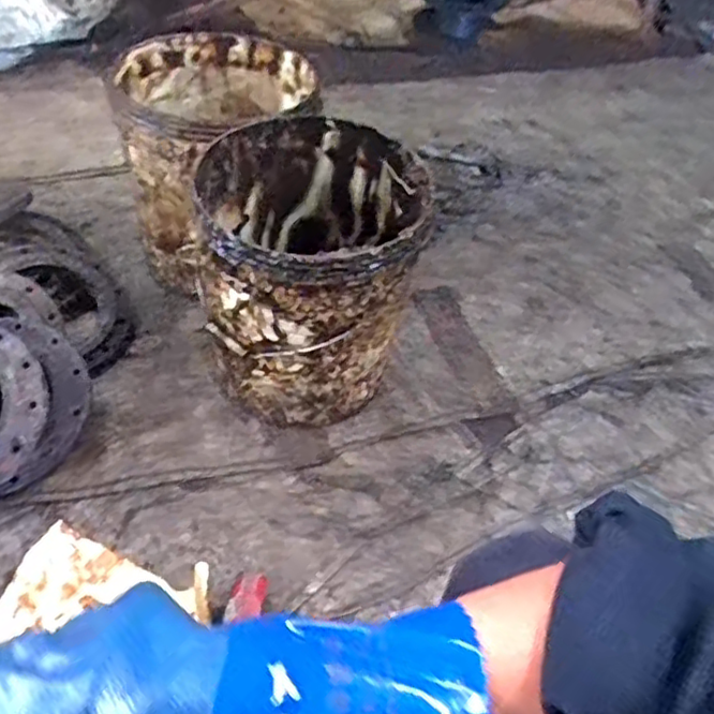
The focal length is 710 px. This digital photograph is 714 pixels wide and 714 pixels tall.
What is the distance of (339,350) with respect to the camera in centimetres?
87.3

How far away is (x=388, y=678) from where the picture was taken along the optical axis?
28.3 cm

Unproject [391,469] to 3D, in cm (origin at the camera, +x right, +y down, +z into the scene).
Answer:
(4.6, 14.8, 94.2)

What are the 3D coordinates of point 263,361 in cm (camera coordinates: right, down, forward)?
(-11.7, 0.6, 89.5)

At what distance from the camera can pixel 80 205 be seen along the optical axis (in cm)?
133.7

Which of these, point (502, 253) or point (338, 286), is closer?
point (338, 286)

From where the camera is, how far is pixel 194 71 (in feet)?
3.839

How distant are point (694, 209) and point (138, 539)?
1057 mm

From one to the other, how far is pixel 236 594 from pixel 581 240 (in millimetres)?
795

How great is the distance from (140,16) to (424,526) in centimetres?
168.9

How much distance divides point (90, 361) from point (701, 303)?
3.078 ft

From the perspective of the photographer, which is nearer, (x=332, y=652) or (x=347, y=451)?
(x=332, y=652)

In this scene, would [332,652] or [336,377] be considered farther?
[336,377]

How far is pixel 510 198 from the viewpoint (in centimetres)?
128.9

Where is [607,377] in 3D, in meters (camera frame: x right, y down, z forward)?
(0.369, 0.031, 1.053)

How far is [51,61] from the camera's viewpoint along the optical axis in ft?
5.253

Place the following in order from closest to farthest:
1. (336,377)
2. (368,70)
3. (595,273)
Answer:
(336,377)
(595,273)
(368,70)

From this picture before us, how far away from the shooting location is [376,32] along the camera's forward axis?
176.8 cm

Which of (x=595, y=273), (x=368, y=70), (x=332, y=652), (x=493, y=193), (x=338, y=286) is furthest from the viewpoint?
(x=368, y=70)

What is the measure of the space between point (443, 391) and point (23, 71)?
4.035ft

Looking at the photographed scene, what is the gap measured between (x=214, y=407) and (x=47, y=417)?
216mm

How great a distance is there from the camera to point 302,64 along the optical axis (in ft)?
3.614

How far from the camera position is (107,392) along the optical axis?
1.013 m
